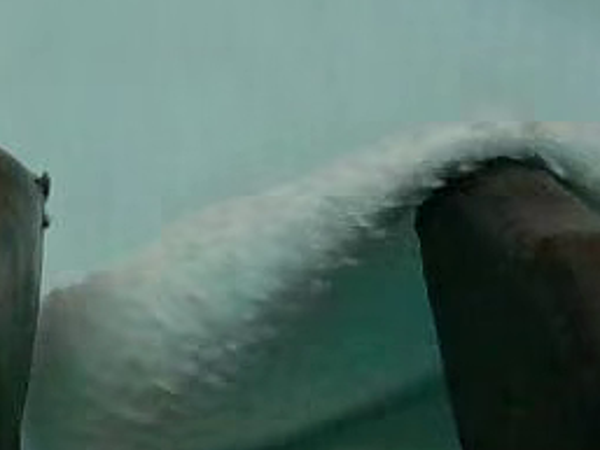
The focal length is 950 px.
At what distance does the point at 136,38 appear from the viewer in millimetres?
181

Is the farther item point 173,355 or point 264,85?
point 264,85

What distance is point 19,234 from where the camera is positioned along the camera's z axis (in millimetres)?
84

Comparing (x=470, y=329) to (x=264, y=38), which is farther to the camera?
(x=264, y=38)

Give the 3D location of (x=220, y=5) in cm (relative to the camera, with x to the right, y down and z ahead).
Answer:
(-1.5, -4.3, 18.3)

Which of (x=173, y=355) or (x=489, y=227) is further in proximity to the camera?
(x=173, y=355)

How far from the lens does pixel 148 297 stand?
0.10m

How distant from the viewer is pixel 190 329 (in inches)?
4.02

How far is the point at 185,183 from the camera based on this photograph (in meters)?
0.15

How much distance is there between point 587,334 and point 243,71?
4.45 inches

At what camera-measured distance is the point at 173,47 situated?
0.583 ft

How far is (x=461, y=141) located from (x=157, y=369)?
0.04m

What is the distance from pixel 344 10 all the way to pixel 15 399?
0.371 feet

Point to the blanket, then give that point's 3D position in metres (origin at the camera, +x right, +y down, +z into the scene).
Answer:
[349, 227], at (0.005, 0.000, 0.095)

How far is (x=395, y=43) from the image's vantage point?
0.557 feet

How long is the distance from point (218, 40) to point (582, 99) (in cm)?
6.5

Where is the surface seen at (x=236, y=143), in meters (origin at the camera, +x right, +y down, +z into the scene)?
(-0.011, -0.014, 0.159)

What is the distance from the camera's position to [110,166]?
160 millimetres
